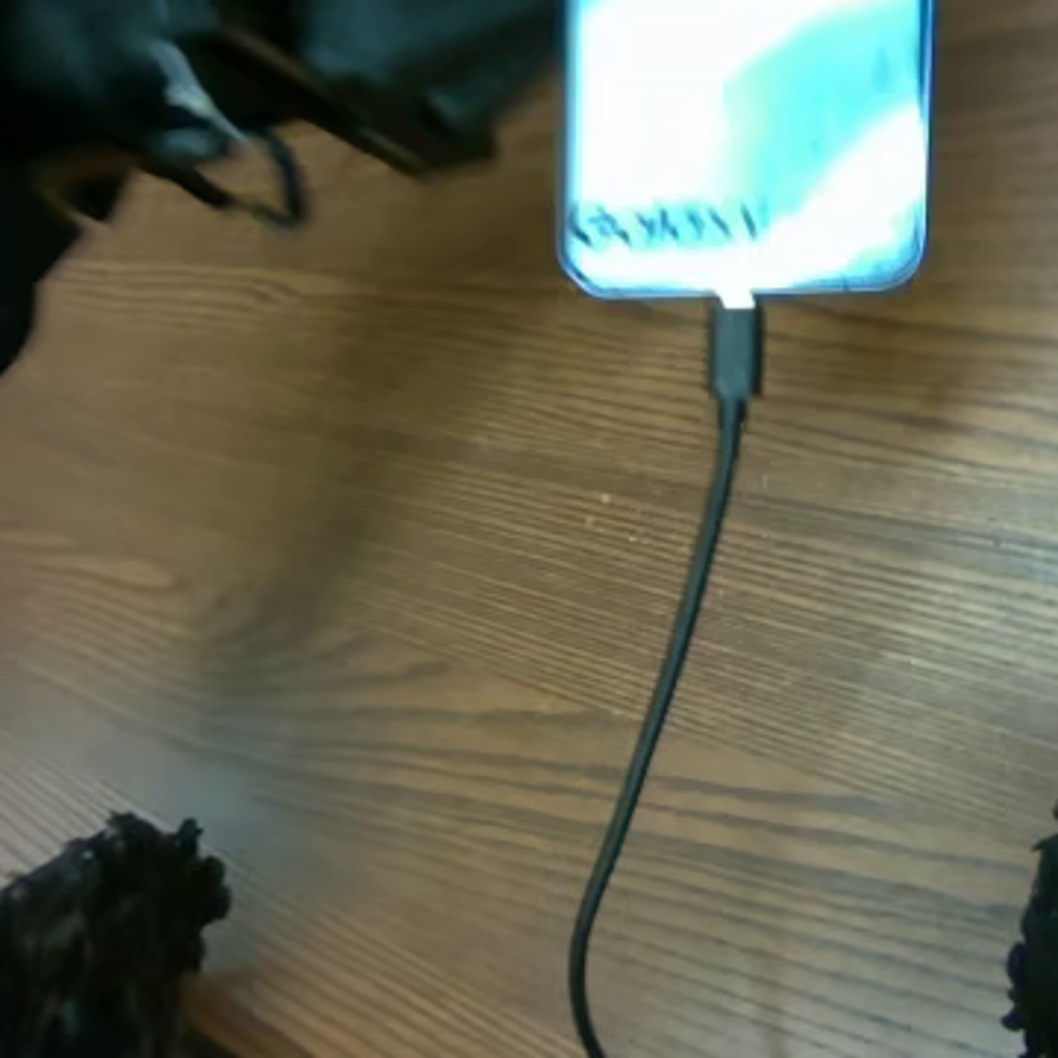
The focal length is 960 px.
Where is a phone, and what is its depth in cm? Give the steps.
Location: (750, 101)
Edge pixels: (565, 148), (930, 148)
Size in pixels = 930 − 565 = 365 px
Real size ≈ 7.4 cm
Depth = focal length × real size / size in pixels = 960 × 7.4 / 365 = 19.5 cm
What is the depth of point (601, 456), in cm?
37.1
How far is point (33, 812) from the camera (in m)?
0.537
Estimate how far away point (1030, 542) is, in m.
0.291
